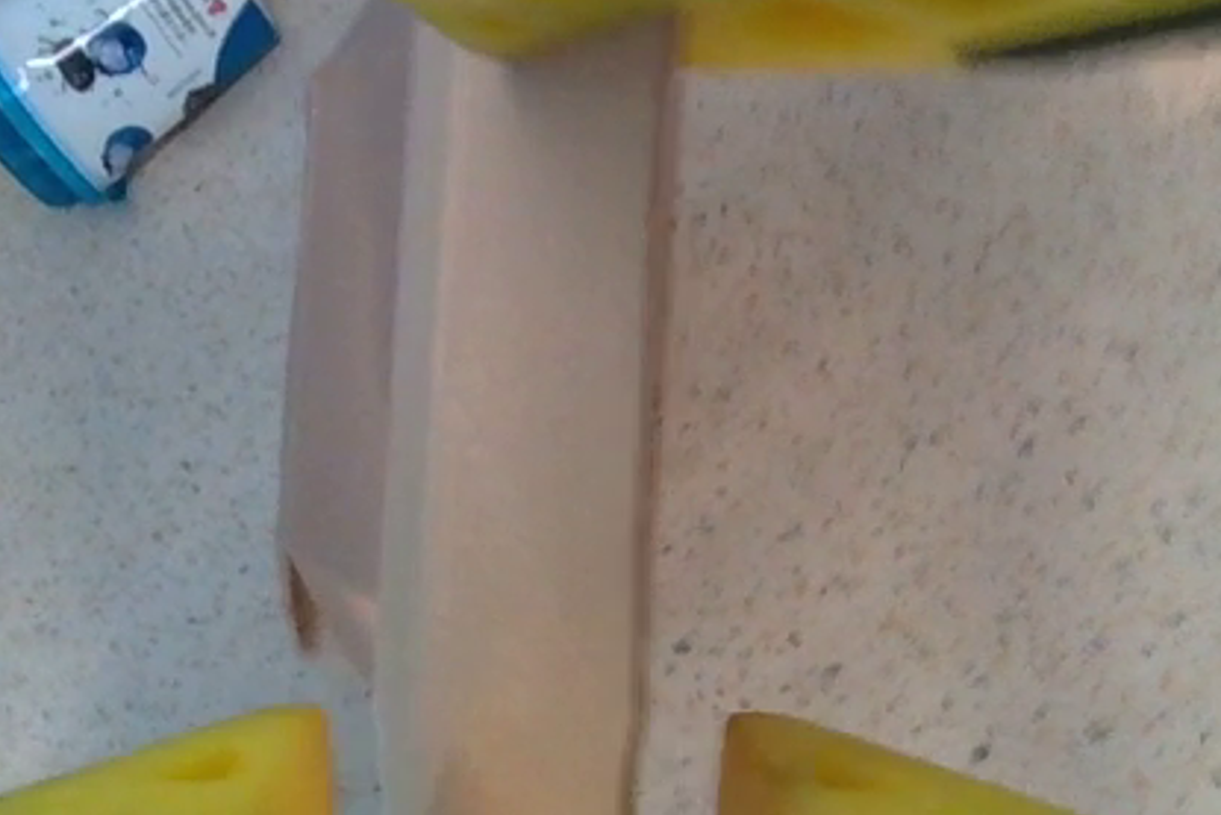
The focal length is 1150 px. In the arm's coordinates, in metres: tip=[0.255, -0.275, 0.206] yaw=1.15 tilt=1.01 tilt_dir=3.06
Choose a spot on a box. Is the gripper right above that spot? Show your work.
Box: pixel (504, 504)
Spot straight below the gripper: (524, 775)
Gap right in the image ≈ 0.008 m
Gap up in the image ≈ 0.017 m
Image right, in the arm's axes = (cos(yaw), sin(yaw)) = (cos(1.15), sin(1.15)) = (0.408, 0.913)
Image up, in the arm's axes = (-sin(yaw), cos(yaw)) = (-0.913, 0.408)
Move = gap right × image right + gap up × image up = 0.008 × (0.408, 0.913) + 0.017 × (-0.913, 0.408) = (-0.012, 0.014) m
New position = tip + move = (0.255, -0.275) + (-0.012, 0.014) = (0.243, -0.261) m
Length of the move = √((-0.012)² + 0.014²) = 0.018 m
Lined up (within 0.02 m)? 0.018 < 0.02, so yes
